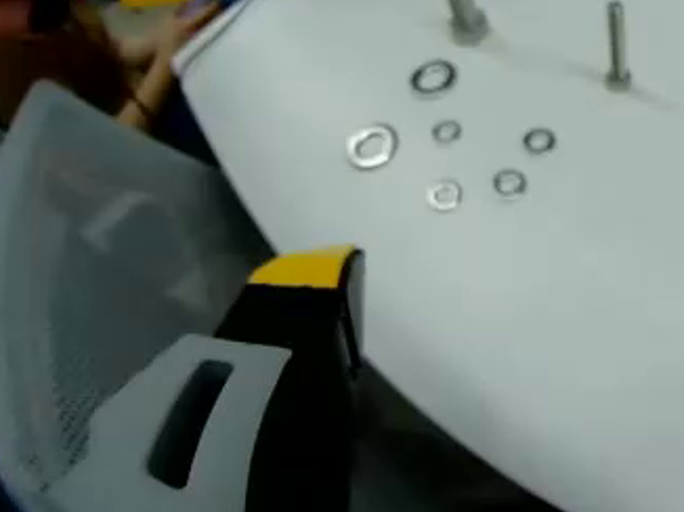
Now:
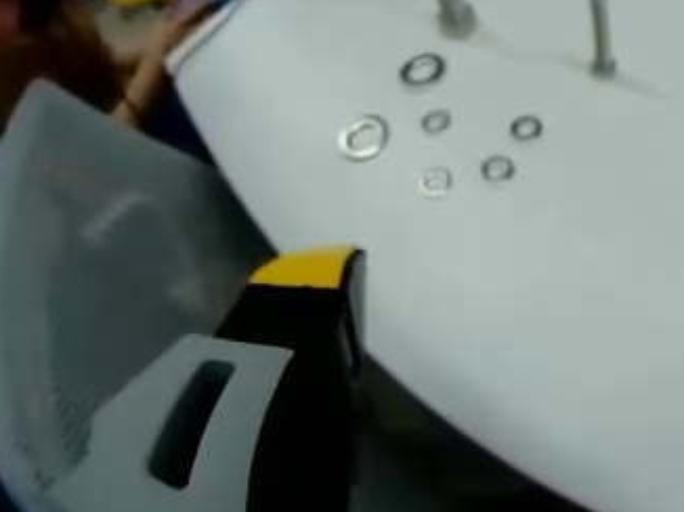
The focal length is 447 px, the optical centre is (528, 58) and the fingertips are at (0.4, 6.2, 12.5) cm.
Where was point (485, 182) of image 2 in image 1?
[497, 195]
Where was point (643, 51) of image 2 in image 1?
[658, 62]
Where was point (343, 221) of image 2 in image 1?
[348, 228]
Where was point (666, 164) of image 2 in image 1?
[679, 179]
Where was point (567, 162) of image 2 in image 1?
[579, 175]
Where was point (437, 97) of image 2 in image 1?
[448, 106]
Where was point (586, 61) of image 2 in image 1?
[601, 72]
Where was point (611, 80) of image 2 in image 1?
[626, 92]
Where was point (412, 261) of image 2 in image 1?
[418, 268]
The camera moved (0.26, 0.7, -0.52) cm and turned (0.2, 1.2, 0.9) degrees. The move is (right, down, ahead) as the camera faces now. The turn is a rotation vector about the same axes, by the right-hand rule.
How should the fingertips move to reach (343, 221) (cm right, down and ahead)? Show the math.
Match in image 1: (348, 228)
Lens distortion: too large to triangulate
Depth by eye: about 23.2 cm
Right of the camera: about -10.8 cm
Down from the camera: about 9.5 cm
From the fingertips = (right, down, depth) - fingertips = (-10.8, 9.5, 23.2) - (0.4, 6.2, 12.5) = (-11.2, 3.3, 10.7) cm
Is that point where the fingertips would close? no
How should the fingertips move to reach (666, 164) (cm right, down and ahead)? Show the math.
Match in image 1: (679, 179)
Lens distortion: too large to triangulate
Depth by eye: about 22.8 cm
Right of the camera: about 7.4 cm
Down from the camera: about 5.7 cm
From the fingertips = (right, down, depth) - fingertips = (7.4, 5.7, 22.8) - (0.4, 6.2, 12.5) = (7.0, -0.5, 10.3) cm
Is that point where the fingertips would close? no
